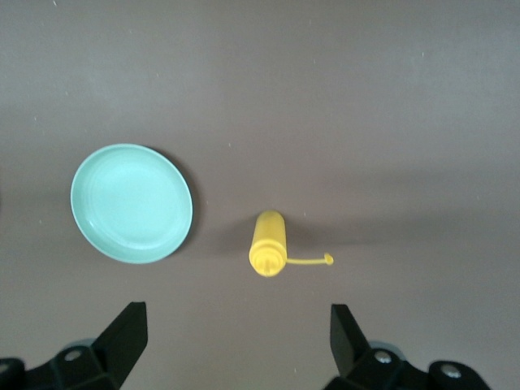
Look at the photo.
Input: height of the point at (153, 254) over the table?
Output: approx. 2.0 cm
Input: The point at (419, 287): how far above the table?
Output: approx. 0.0 cm
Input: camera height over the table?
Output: approx. 50.0 cm
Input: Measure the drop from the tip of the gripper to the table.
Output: approx. 35.7 cm
